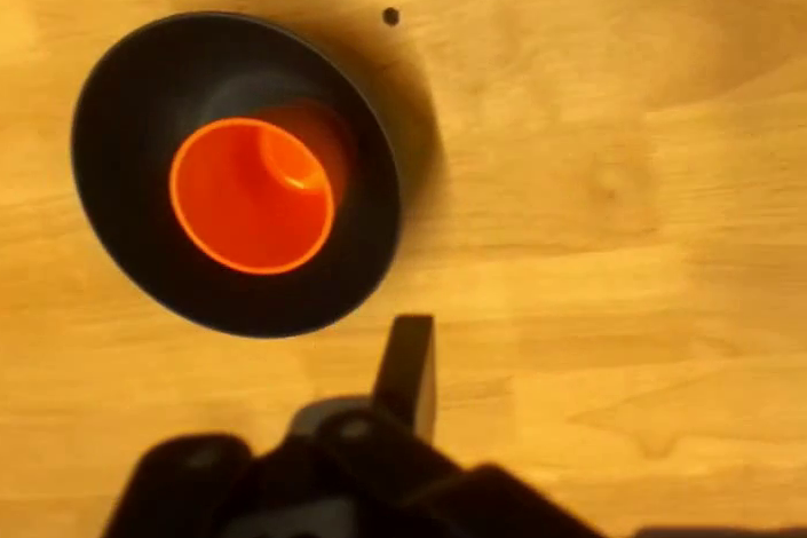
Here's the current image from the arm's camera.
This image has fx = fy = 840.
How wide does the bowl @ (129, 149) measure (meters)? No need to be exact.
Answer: 0.17 meters
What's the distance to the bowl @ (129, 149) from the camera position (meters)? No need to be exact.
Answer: 0.45 meters
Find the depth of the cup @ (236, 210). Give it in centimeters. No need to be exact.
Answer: 45 centimeters
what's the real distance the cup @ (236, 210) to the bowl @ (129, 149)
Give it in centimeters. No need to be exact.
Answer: 6 centimeters
